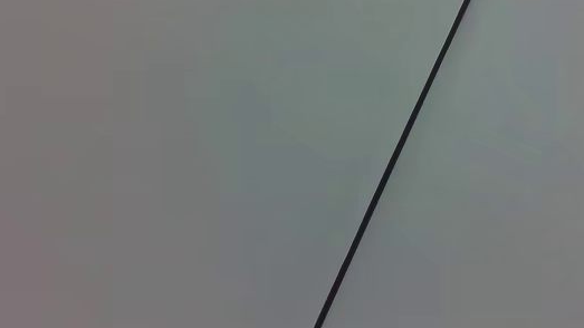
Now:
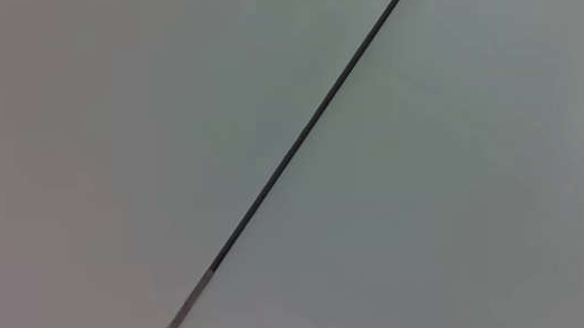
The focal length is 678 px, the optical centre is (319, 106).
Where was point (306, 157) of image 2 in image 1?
[352, 292]
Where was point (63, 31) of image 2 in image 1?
[103, 210]
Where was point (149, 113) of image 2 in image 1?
[193, 274]
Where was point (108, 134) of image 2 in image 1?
[157, 302]
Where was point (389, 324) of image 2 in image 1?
out of view
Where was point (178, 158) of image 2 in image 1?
[226, 315]
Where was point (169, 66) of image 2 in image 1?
[206, 225]
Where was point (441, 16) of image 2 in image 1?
[460, 130]
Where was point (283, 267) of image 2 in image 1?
out of view
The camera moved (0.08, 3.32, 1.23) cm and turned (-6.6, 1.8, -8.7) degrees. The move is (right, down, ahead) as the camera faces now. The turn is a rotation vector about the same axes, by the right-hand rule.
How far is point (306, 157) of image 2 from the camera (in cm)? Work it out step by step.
Match in image 1: (352, 292)
Lens distortion: small
Without the rotation = (352, 292) rotated by (6.6, -1.8, 8.7) degrees = (308, 212)
Parallax in y = 212 - 157 = 55 px
Pixels from centre = 212 - 106 = 106 px
Depth = (focal length · move down - pixels from centre · move ahead) / parallax = (678 · 3.32 - 106 · 1.23) / 55 = (2250.96 - 130.38) / 55 = 2120.58 / 55 = 38.6 cm
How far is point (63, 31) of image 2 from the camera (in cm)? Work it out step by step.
Match in image 1: (103, 210)
Lens distortion: small
Without the rotation = (103, 210) rotated by (6.6, -1.8, 8.7) degrees = (74, 97)
Parallax in y = 97 - 31 = 66 px
Pixels from centre = 97 - 106 = -9 px
Depth = (focal length · move down - pixels from centre · move ahead) / parallax = (678 · 3.32 - (-9) · 1.23) / 66 = (2250.96 - (-11.07)) / 66 = 2262.03 / 66 = 34.3 cm
